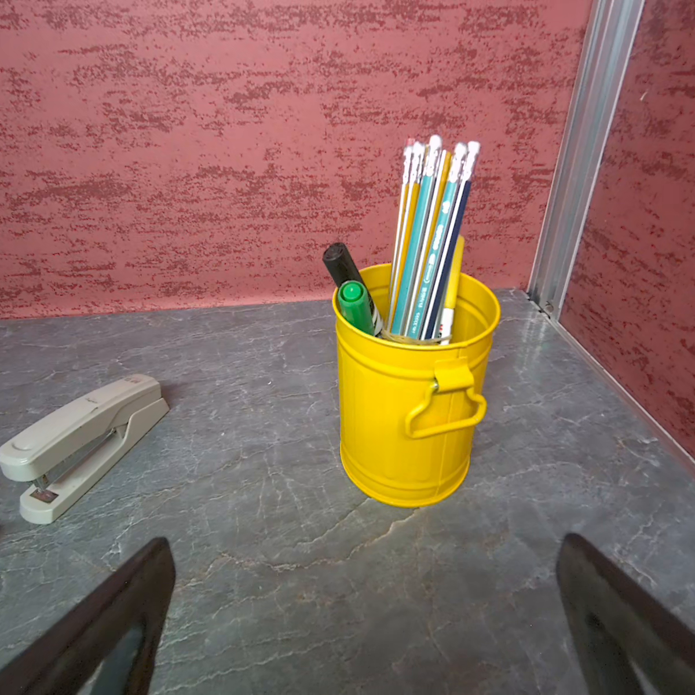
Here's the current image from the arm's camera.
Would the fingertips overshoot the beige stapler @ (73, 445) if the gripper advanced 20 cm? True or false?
True.

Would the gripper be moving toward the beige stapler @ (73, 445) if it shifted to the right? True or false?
False.

